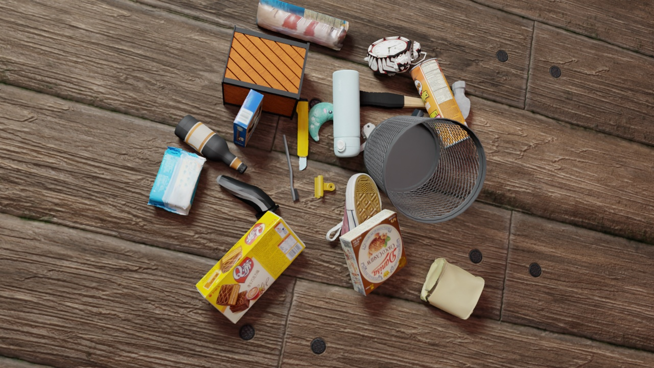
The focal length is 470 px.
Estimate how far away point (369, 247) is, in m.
1.044
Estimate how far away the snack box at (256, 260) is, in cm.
103.2
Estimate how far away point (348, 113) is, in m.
1.109
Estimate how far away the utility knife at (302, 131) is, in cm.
115.0
